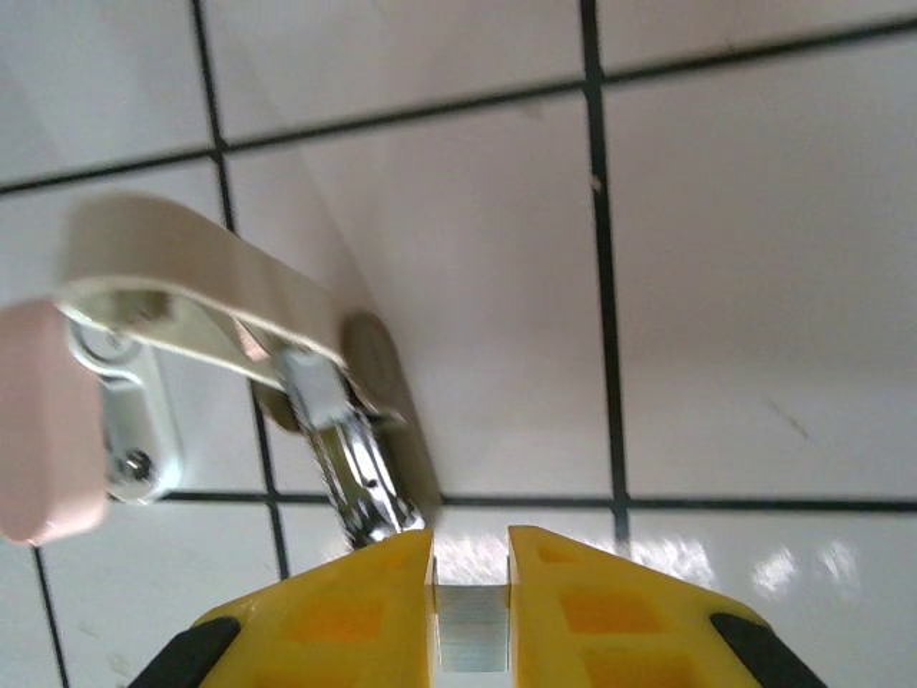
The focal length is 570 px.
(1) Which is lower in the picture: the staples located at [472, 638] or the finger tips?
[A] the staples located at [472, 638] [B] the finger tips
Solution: A
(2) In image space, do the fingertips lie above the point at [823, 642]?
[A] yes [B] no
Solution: A
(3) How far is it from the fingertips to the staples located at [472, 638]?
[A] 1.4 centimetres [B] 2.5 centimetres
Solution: A
